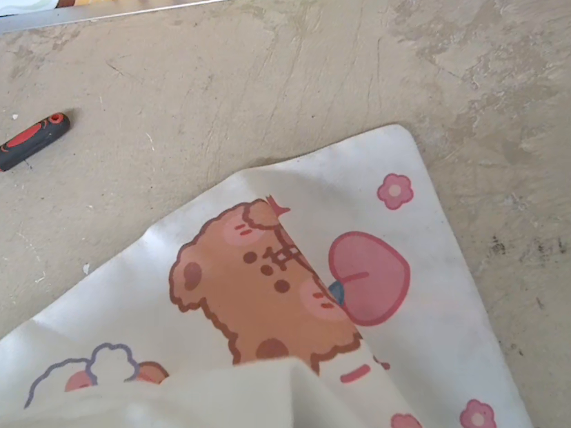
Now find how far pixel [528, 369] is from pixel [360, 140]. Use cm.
My estimate is 16.7 cm.
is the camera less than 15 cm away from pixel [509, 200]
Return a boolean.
False
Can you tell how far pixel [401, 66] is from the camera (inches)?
Looks like 14.0 in.
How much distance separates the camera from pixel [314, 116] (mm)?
I'd say 350 mm.
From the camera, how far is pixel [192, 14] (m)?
I'd say 0.410 m.
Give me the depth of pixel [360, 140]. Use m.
0.336 m.
